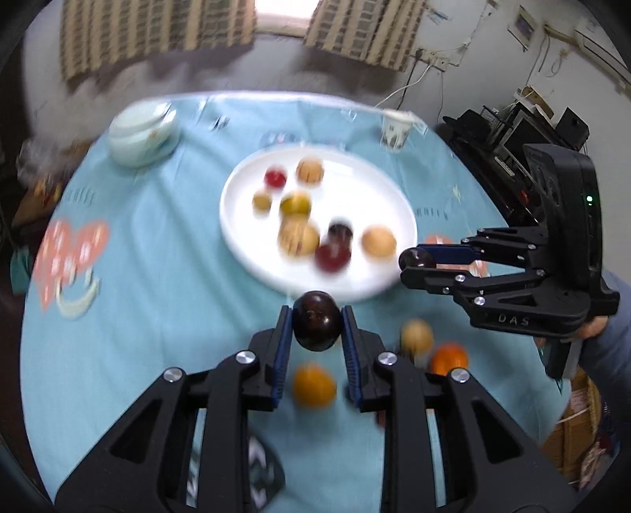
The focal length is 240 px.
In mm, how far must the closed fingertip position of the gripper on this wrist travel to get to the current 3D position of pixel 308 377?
86

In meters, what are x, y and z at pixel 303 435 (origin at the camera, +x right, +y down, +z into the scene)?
(-0.011, 0.167, 0.171)

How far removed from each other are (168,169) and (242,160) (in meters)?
0.121

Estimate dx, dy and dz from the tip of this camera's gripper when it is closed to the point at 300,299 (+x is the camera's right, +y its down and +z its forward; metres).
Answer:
(-0.007, -0.010, -0.009)

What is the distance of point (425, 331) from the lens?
224 millimetres

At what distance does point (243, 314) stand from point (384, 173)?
1.139ft

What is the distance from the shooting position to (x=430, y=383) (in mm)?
69

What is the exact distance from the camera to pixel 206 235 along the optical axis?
260 millimetres

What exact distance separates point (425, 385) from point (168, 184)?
14.16 inches

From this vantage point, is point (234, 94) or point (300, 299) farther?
point (234, 94)

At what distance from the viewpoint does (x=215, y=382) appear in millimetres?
64

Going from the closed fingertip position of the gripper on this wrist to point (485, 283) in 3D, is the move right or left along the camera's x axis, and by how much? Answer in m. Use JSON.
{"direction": "right", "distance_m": 0.106}

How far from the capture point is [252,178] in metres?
0.314

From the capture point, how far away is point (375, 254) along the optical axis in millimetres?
280

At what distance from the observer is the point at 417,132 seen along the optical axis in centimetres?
57.4

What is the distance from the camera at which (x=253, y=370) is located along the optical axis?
0.074m

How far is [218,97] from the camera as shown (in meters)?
0.466

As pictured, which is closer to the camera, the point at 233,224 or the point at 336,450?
the point at 336,450

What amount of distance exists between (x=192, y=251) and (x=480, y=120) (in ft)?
4.546

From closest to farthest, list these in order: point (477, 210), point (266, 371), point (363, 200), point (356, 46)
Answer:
point (266, 371) < point (363, 200) < point (477, 210) < point (356, 46)

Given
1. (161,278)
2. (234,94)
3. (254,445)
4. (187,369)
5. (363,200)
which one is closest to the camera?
(254,445)

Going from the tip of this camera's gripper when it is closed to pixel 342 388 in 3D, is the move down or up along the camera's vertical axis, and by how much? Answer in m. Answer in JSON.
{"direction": "down", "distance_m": 0.098}

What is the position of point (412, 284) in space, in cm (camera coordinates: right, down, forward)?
(7.3, 2.5, 17.1)

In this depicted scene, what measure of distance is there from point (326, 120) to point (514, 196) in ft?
3.006

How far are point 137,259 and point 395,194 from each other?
35.5 centimetres

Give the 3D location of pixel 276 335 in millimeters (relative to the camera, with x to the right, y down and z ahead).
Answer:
(-16, 35, 95)
